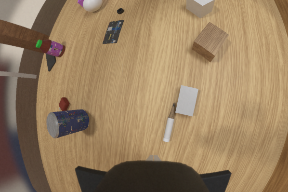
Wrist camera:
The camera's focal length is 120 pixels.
Sideways adjustment for the card (metres)? Tell me briefly.
0.122 m left to line up with the card.
Ignoring left-right and up-down, how far ahead of the fingers along the approach axis is the nut (metres)? Tell me briefly.
About 0.178 m along the axis.
Give the end-effector-frame move to the can, all three parts. Give it in metres. Tell me briefly.
0.213 m left, 0.011 m up and 0.119 m forward, gripper frame.
Check whether the plug lies right of the TCP. True or false?
False
